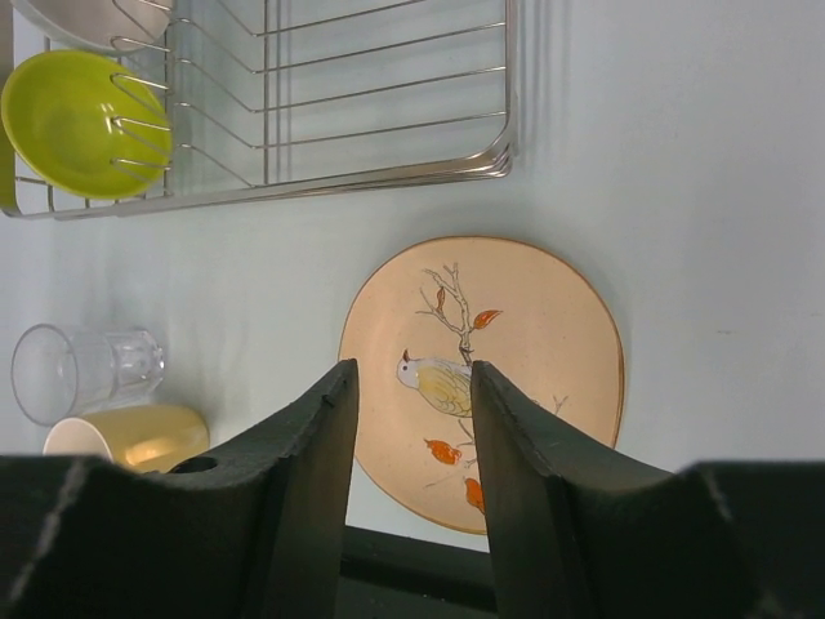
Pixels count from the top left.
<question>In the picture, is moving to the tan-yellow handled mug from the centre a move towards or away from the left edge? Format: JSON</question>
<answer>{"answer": "towards"}</answer>
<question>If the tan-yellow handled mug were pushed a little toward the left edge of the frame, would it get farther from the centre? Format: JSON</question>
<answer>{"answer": "yes"}</answer>
